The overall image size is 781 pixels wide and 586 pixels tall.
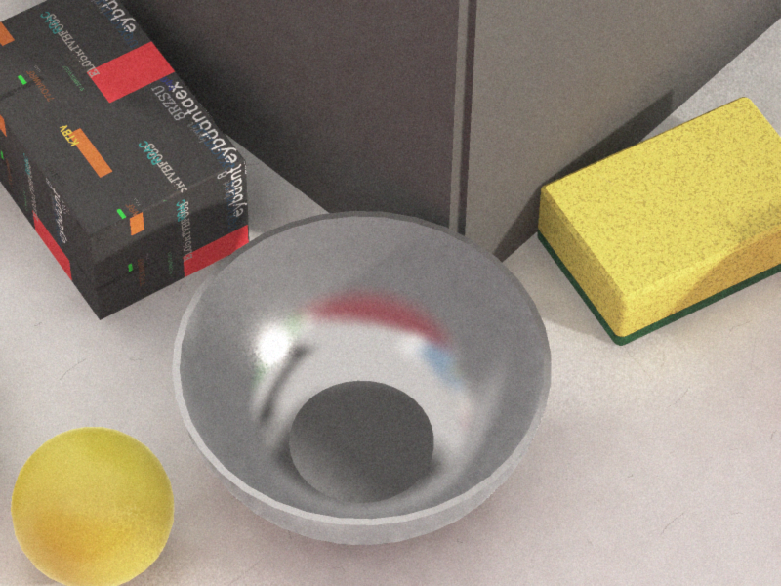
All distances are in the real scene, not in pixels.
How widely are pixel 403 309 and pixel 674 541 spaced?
0.15 metres

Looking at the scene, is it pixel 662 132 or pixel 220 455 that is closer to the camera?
pixel 220 455

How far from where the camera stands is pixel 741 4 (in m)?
1.41

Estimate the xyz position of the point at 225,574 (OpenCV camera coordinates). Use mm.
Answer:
(-69, 117, 1276)

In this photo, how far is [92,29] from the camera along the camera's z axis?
4.476 ft

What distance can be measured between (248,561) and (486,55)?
0.23 meters

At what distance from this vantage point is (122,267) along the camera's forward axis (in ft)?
4.36

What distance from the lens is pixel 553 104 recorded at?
1310mm

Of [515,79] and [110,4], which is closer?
[515,79]

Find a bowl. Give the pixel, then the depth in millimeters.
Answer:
[361, 375], 1329 millimeters

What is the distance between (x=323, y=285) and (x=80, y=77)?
0.14 meters

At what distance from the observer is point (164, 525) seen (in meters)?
1.24

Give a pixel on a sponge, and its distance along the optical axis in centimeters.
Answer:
(670, 221), 133.9 centimeters

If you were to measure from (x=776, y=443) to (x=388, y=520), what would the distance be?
0.642 ft

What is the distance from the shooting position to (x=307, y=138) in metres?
1.35

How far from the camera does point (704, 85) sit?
4.694 feet

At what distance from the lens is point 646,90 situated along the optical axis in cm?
138.1

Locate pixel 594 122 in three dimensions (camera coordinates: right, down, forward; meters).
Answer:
(0.090, -0.076, 1.356)
